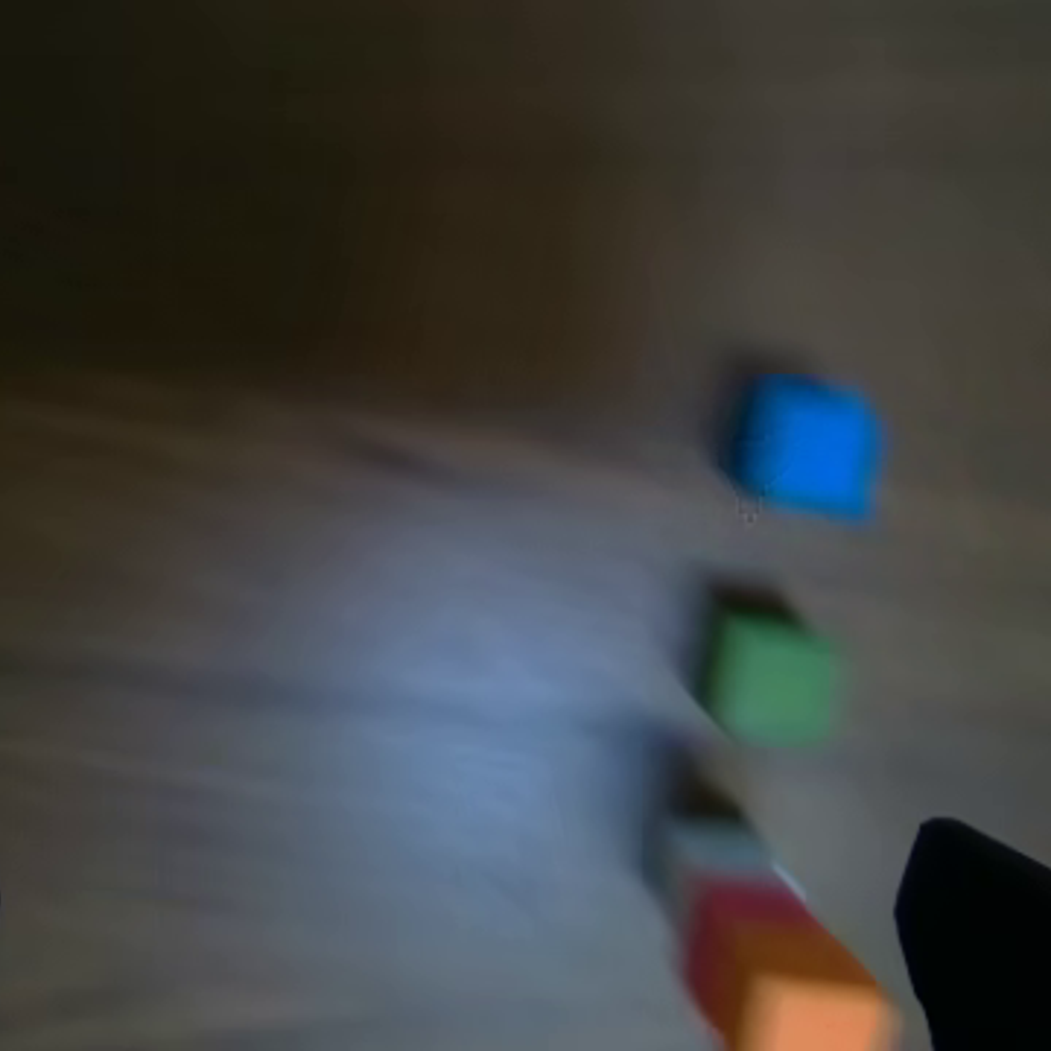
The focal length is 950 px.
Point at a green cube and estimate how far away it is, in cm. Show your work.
Position in the image: (769, 684)
Edges: (709, 671), (836, 690)
Span in pixels = √((836 - 709)² + (690 - 671)²) = 128 px
Actual span ≈ 3.1 cm
Distance from the camera = focal length × actual span / span in pixels = 950 × 3.1 / 128 = 23.0 cm
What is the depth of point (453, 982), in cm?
26.2
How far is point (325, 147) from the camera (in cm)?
23.7
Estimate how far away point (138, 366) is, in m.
0.242
